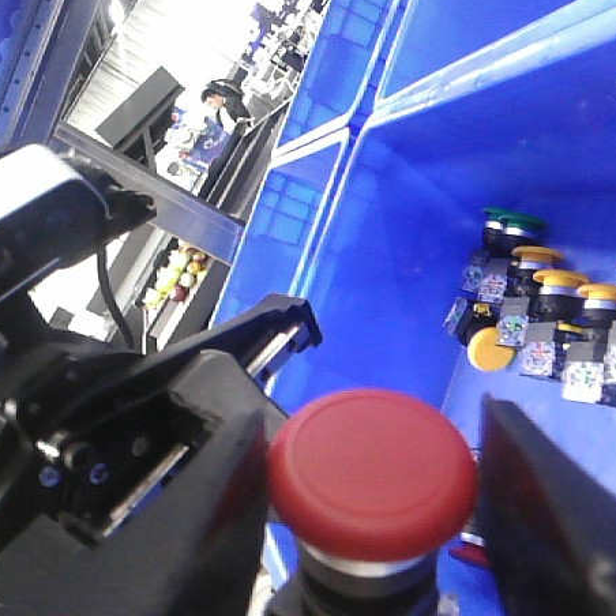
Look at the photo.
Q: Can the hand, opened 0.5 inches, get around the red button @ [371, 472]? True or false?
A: False
